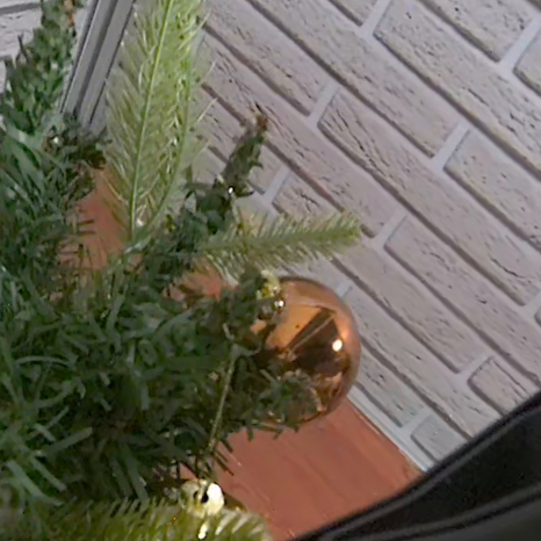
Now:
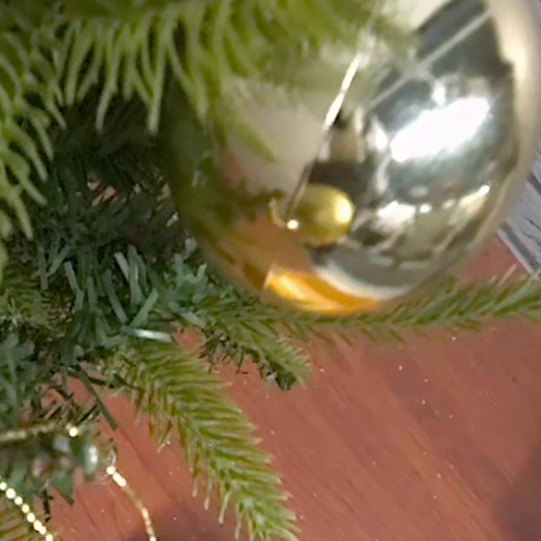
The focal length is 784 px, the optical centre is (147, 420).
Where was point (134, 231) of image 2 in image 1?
out of view
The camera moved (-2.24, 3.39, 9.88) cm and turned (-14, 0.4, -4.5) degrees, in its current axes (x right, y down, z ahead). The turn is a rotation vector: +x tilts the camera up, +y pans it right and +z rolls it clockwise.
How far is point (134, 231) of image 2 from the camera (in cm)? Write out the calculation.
In image 1: out of view, so can't triangulate
Depth ≈ 17.6 cm
